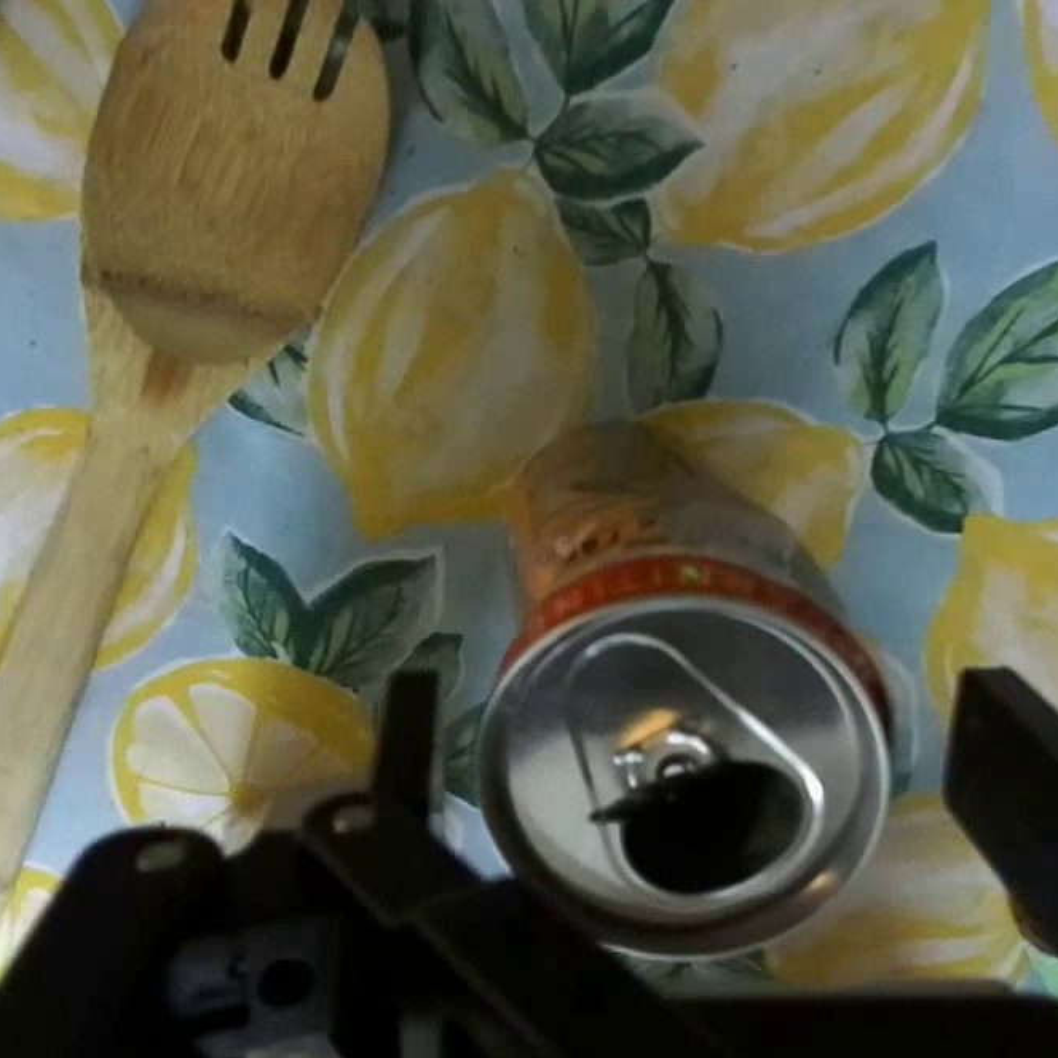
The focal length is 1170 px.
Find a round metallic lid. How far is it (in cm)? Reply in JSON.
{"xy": [675, 712], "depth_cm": 15.2}
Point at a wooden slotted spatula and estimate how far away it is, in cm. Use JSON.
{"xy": [235, 157], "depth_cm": 27.0}
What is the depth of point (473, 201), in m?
0.277
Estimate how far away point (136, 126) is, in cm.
26.6
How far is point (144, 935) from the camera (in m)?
0.100
